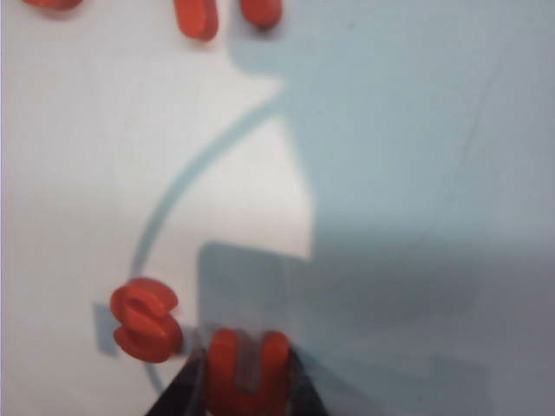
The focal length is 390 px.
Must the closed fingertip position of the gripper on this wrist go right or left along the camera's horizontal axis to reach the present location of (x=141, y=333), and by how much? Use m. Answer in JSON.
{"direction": "left", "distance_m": 0.029}

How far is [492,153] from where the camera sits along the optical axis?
0.07 metres

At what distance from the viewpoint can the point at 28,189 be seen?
0.361 ft

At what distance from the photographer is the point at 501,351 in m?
0.08

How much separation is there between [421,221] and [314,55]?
0.127 ft

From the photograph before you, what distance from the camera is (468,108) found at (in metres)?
0.07

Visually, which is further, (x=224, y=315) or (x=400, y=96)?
(x=224, y=315)

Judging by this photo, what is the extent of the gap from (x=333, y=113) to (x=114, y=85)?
0.05m

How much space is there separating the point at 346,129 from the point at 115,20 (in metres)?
0.06

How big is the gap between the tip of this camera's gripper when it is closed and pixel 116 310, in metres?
0.04

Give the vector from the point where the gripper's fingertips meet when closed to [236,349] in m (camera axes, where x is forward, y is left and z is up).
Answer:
(-0.003, 0.002, 0.004)

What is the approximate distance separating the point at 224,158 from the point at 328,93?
2.7 centimetres

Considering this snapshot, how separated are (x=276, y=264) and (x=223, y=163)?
0.087 feet

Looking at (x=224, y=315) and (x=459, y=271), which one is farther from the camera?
(x=224, y=315)

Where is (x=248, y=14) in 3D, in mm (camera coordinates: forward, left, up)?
(76, 7, 37)

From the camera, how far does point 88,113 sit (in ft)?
0.32

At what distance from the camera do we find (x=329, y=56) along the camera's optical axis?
0.247 ft

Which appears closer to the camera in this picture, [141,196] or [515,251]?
[515,251]

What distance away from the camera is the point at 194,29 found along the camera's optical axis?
0.08m

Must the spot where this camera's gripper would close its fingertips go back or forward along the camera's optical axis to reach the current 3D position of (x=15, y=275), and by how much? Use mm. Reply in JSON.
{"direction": "forward", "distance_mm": 27}

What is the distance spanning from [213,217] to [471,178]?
0.06m

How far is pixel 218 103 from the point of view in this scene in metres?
0.09

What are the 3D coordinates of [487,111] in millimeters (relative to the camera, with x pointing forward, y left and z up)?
(70, -36, 17)

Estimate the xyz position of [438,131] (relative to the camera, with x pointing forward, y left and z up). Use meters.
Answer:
(0.073, -0.029, 0.014)

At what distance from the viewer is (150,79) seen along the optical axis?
0.291ft
